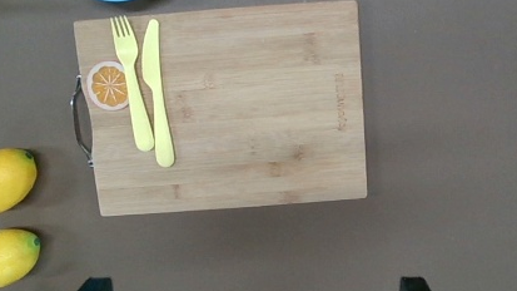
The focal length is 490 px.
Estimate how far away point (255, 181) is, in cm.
58.9
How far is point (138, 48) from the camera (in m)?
0.559
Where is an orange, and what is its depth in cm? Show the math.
Pixel: (107, 89)
Opposite edges: (107, 62), (107, 109)
Size in the image = 109 − 62 = 47 px
Actual size ≈ 5.6 cm
Depth = focal length × actual size / size in the image = 490 × 5.6 / 47 = 58.4 cm
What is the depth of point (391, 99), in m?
0.588
